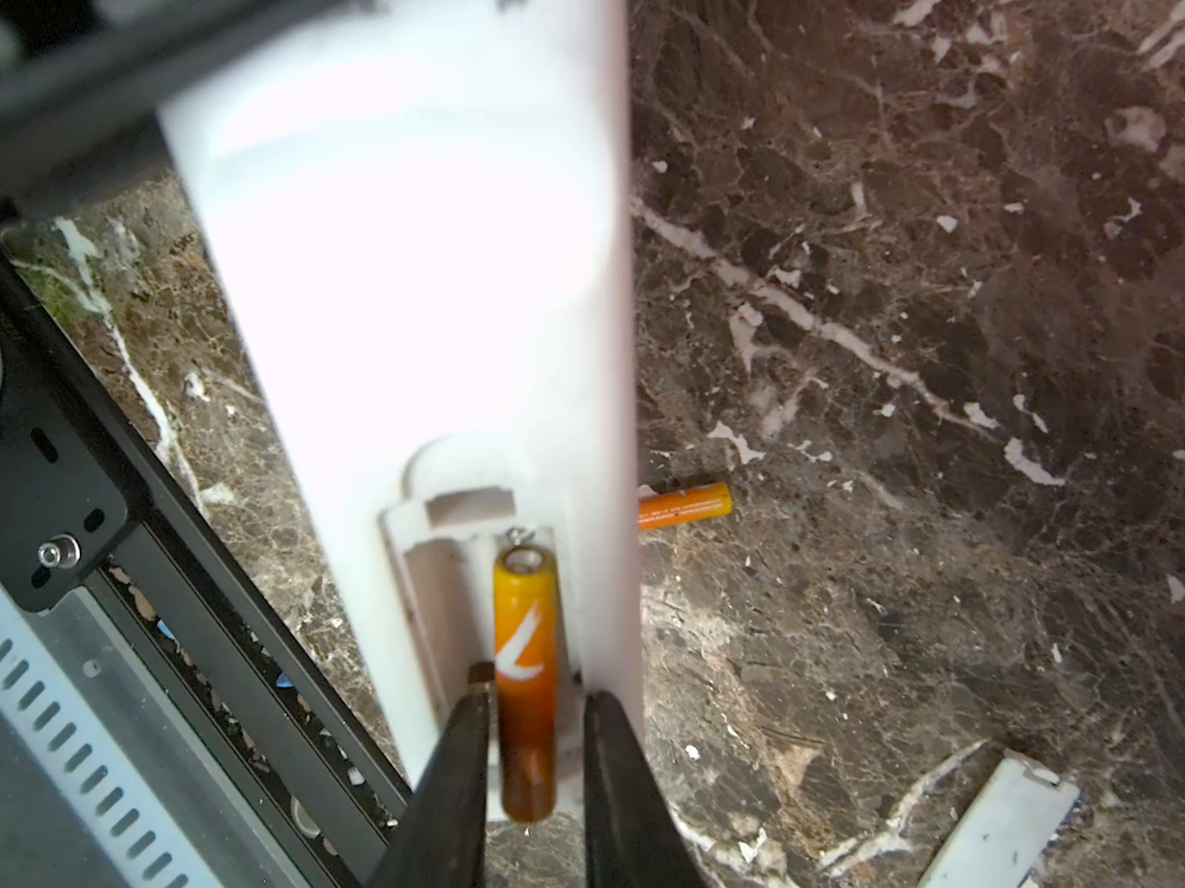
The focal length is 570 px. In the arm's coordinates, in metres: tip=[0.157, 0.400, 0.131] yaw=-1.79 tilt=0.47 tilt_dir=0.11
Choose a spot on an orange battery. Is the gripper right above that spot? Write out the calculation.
Orange battery: at (524, 571)
Where the gripper would land: (525, 725)
Error right in the picture ≈ 0.001 m
Error up in the picture ≈ 0.027 m
Picture right, in the arm's axes = (cos(yaw), sin(yaw)) = (cos(-1.79), sin(-1.79)) = (-0.217, -0.976)
Picture up, in the arm's axes = (-sin(yaw), cos(yaw)) = (0.976, -0.217)
Move = error right × picture right + error up × picture up = 0.001 × (-0.217, -0.976) + 0.027 × (0.976, -0.217) = (0.026, -0.007) m
Target = tip + move = (0.157, 0.400) + (0.026, -0.007) = (0.183, 0.393) m
Distance to move = √(0.026² + (-0.007)²) = 0.027 m
Lined up (within 0.02 m)? 0.027 ≥ 0.02, so no
